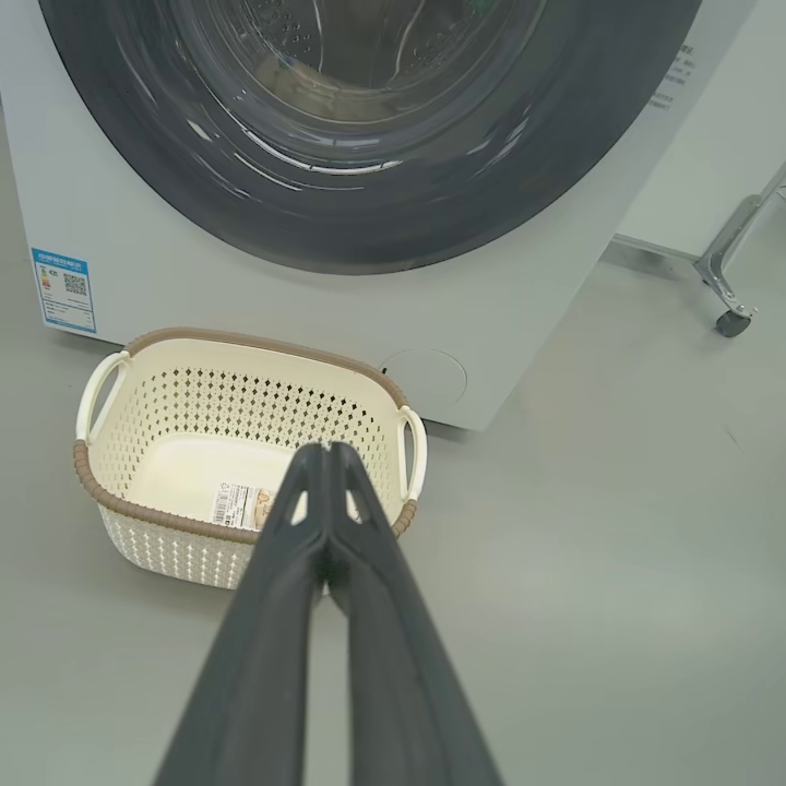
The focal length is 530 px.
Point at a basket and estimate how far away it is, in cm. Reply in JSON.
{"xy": [221, 396], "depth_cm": 60.3}
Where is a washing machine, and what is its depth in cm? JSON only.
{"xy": [332, 176], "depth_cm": 48.1}
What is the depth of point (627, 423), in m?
0.83
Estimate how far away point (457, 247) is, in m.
0.47
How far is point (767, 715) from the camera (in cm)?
53.7
